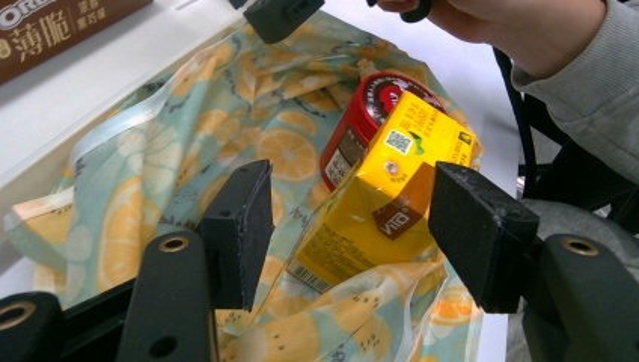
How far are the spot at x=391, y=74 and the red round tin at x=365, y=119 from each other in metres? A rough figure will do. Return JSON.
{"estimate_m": 0.05}
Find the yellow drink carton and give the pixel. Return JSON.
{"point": [385, 196]}
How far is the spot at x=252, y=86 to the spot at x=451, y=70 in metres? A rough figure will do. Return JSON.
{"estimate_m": 0.26}
